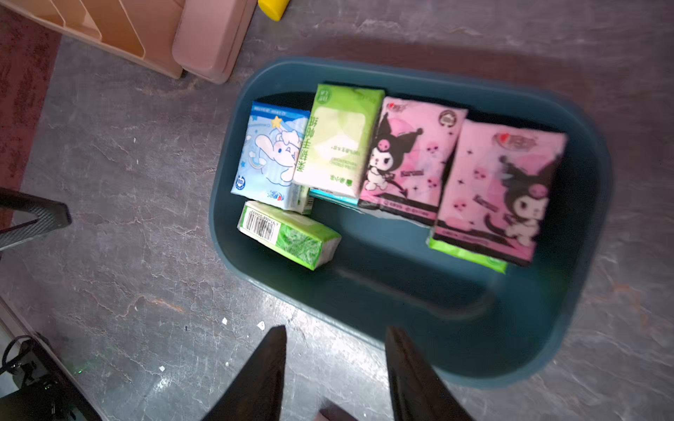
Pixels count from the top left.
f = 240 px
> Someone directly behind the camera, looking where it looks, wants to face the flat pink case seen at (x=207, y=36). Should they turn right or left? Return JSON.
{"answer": "left"}
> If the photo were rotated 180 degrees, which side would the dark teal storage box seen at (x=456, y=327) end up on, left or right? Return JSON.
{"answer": "left"}
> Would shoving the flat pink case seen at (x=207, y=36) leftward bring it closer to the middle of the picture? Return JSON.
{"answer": "no"}
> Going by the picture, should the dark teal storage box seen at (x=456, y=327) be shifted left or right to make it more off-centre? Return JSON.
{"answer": "right"}
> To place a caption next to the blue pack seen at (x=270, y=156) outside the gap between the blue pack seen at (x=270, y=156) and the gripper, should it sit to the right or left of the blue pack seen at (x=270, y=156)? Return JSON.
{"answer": "left"}
